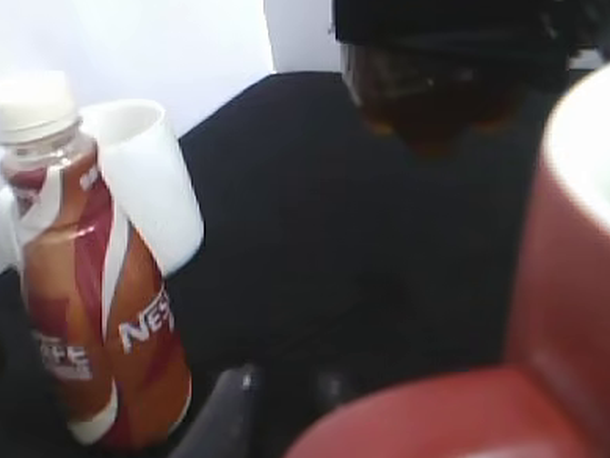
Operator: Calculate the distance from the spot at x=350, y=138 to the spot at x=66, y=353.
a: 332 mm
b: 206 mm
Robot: a
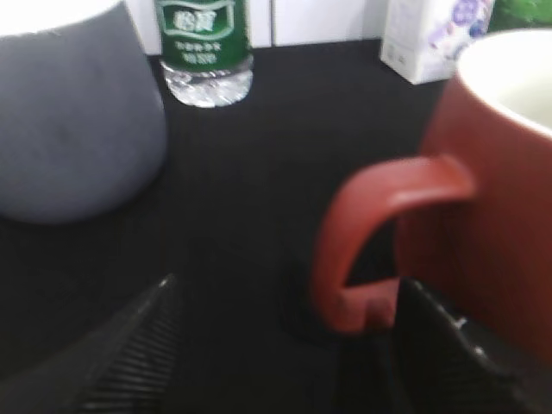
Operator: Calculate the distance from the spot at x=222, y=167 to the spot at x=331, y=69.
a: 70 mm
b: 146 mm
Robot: b
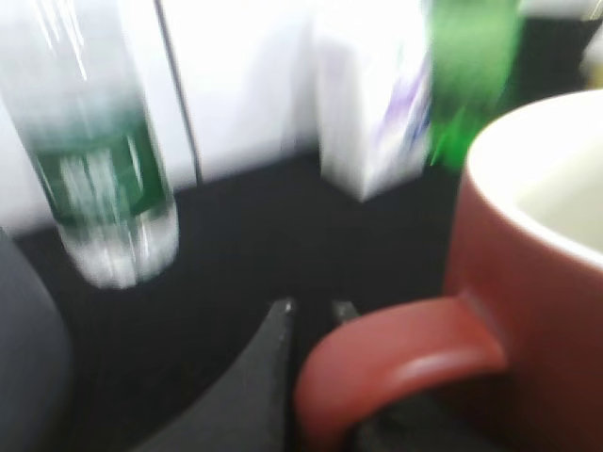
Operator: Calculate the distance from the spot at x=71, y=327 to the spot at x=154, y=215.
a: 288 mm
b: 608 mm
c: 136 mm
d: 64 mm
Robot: d
